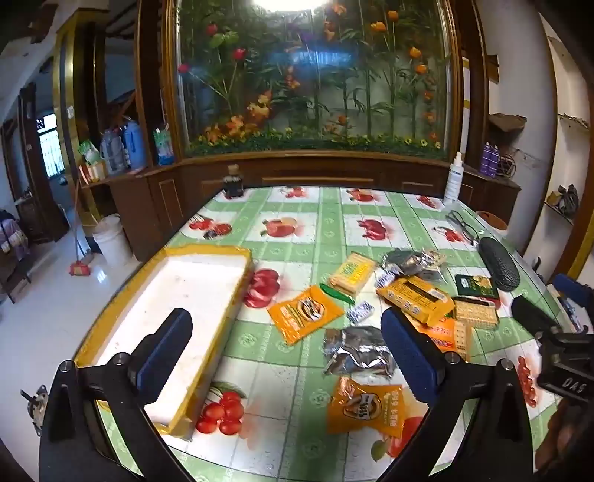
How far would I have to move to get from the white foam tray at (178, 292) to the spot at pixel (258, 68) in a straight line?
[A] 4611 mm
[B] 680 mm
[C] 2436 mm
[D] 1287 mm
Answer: [D]
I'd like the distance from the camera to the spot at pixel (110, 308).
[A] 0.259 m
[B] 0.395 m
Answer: [A]
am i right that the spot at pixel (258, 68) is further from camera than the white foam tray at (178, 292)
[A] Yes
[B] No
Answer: [A]
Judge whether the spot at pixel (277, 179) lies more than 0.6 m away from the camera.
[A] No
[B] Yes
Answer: [B]
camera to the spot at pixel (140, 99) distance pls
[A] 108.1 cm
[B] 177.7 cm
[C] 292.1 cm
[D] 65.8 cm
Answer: [A]
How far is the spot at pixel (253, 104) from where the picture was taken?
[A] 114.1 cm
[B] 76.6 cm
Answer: [A]
